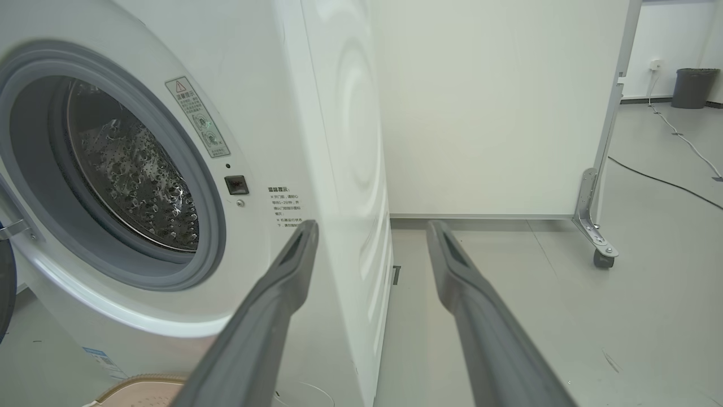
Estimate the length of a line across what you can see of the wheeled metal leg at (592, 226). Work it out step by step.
Real span ≈ 25.6 cm
Endpoints: (581, 181), (603, 267)
Apparent span = √((603 - 581)² + (267 - 181)²) = 89 px
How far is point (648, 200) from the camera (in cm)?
99.8
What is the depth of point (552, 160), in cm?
79.3
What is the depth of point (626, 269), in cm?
73.5
